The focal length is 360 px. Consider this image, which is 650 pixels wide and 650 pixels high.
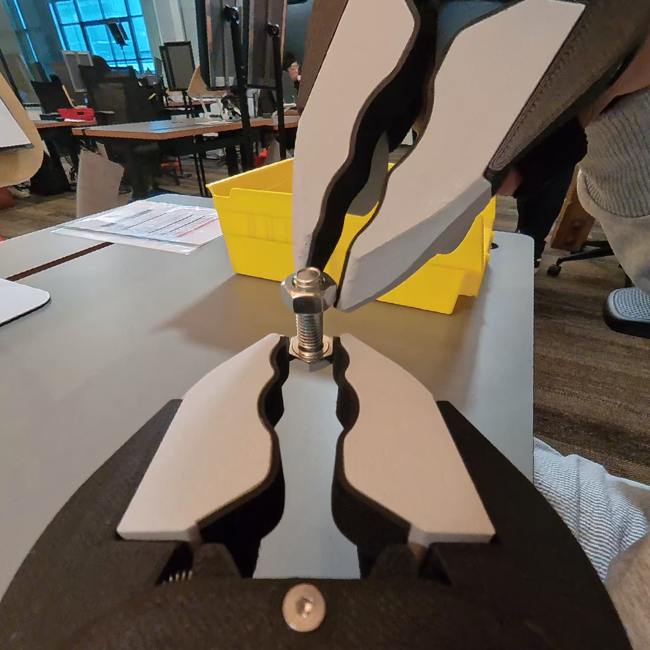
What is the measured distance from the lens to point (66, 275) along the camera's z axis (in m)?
0.46

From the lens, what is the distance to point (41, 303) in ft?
1.25

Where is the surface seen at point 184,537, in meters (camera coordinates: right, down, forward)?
(-0.025, 0.038, 0.058)

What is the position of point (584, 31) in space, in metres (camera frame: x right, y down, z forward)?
(0.059, -0.066, 0.094)

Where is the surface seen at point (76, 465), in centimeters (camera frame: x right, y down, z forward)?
(-15.7, 8.9, 20.8)

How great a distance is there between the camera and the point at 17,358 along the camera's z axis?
0.30m

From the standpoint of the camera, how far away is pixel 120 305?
15.21 inches

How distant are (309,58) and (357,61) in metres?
0.02

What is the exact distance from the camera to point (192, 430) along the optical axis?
0.08m

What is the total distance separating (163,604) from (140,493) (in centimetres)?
2.5

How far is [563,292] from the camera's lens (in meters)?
2.06

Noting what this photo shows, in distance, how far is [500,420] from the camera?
0.807 ft

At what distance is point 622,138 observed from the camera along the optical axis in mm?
185

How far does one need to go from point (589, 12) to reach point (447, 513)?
116 millimetres

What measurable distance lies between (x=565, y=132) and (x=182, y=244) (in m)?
0.53

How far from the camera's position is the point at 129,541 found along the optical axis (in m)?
0.06

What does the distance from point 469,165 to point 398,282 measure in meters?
0.04
